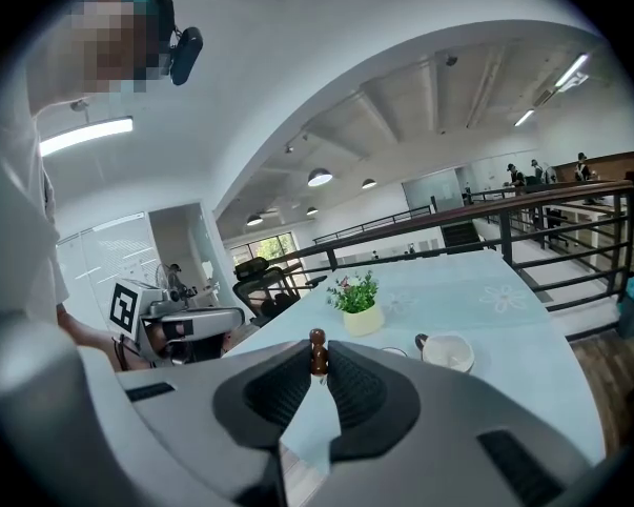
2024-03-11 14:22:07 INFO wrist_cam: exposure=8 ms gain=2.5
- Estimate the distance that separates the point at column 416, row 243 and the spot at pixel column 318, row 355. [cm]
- 694 centimeters
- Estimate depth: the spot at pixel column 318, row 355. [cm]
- 10 centimeters
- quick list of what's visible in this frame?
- A table with a light blue cover, a potted plant, a white round container, a brown knobbed object, a second gripper with a black and white marker, office chairs, railings, ceiling lights and some people.
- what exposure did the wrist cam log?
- 8 ms
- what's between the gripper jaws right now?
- a brown wooden-looking knobbed object
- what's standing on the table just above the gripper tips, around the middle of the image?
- a small potted plant with white flowers
